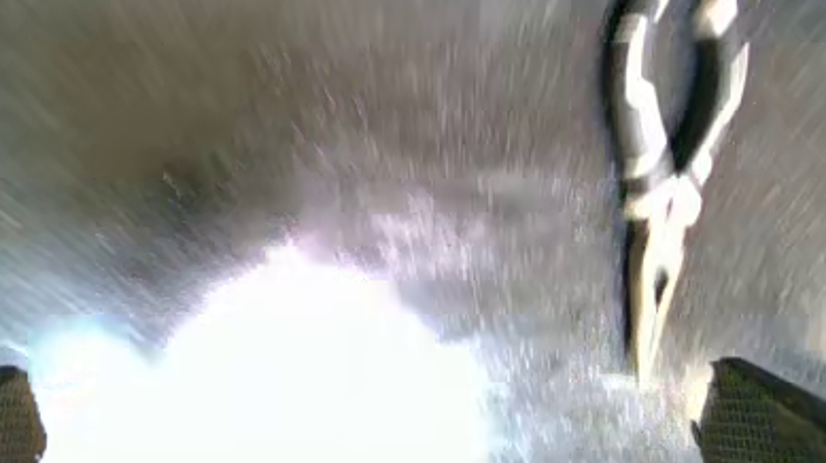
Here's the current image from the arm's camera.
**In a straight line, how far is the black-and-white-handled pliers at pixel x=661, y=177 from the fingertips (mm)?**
230 mm, roughly.

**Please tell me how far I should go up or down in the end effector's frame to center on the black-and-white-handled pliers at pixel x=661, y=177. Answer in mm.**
Shift 62 mm down.

